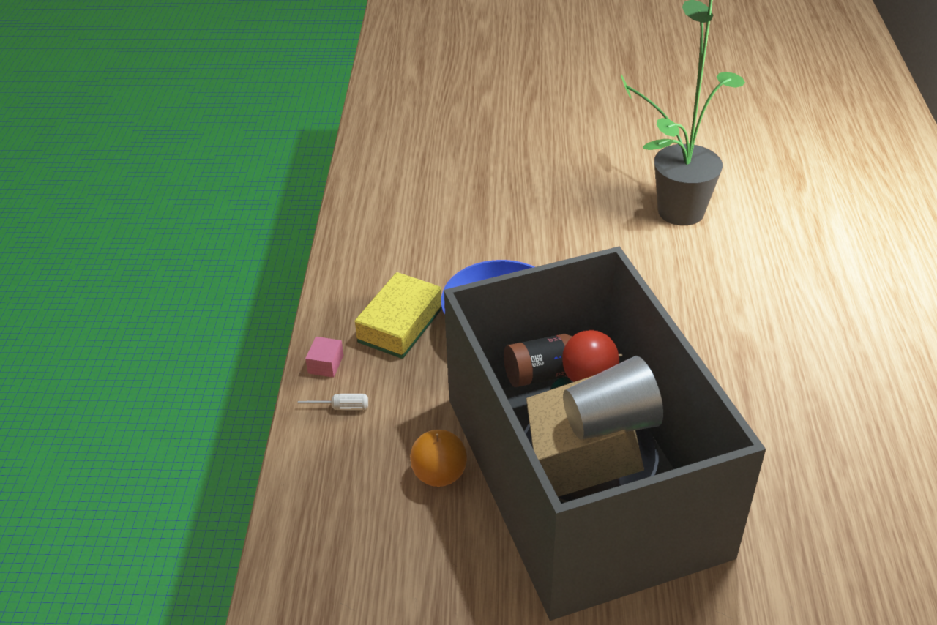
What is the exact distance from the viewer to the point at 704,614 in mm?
1004

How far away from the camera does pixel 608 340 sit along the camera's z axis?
1.082m

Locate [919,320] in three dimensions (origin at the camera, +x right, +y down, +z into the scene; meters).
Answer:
(0.551, 0.009, 1.290)

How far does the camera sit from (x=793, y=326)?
4.219 feet

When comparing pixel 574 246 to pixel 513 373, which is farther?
pixel 574 246

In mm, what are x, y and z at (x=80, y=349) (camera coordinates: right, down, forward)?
(-791, 75, 2158)

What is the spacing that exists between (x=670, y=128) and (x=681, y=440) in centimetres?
43.4

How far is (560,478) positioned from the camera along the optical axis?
103.3cm

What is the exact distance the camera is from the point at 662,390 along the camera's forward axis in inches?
43.49

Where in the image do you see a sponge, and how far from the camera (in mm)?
(398, 315), 1261 mm

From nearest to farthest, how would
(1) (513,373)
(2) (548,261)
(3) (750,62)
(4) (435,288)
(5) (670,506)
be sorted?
(5) (670,506) → (1) (513,373) → (4) (435,288) → (2) (548,261) → (3) (750,62)

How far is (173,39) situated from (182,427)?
152.8cm

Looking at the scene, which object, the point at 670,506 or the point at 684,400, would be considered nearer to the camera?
the point at 670,506

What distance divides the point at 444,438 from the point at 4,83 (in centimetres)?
235.3

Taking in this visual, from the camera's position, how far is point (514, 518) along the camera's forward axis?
104.0cm

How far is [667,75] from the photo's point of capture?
5.636 ft

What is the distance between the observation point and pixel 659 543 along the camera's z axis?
976 millimetres

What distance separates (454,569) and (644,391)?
0.262 m

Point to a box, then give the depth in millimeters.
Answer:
(575, 454), 1009 millimeters
